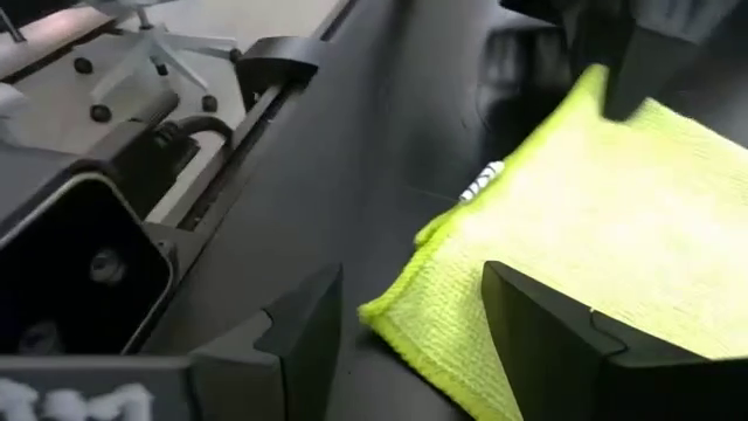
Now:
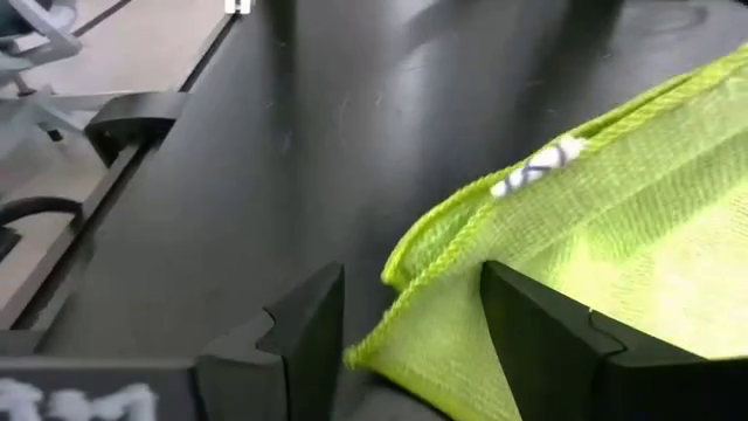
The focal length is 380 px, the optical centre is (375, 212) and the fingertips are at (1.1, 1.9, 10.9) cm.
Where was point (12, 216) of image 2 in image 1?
[193, 129]
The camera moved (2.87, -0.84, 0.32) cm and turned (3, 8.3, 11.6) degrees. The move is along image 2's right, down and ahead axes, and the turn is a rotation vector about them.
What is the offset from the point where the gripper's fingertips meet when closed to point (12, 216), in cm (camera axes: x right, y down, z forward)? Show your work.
In image 1: (193, 129)
Lens distortion: small
With the camera's turn undone = (193, 129) rotated by (-3, -8.3, -11.6) degrees = (109, 190)
Shift in x = 109 − 12 = 97 px
Pixels from centre = 109 − 375 = -266 px
Depth = (focal length × move right − pixels from centre × move ahead) / shift = (380 × 2.87 − (-266) × 0.32) / 97 = (1090.6 − (-85.12)) / 97 = 1175.72 / 97 = 12.1 cm
Right of the camera = (x − centre x) × depth / focal length = (12 − 375) × 12.1 / 380 = -11.6 cm
Down from the camera = (y − centre y) × depth / focal length = (216 − 212) × 12.1 / 380 = 0.1 cm
From the fingertips = (right, down, depth) − fingertips = (-11.6, 0.1, 12.1) − (1.1, 1.9, 10.9) = (-12.7, -1.8, 1.2) cm
Between the fingers? no
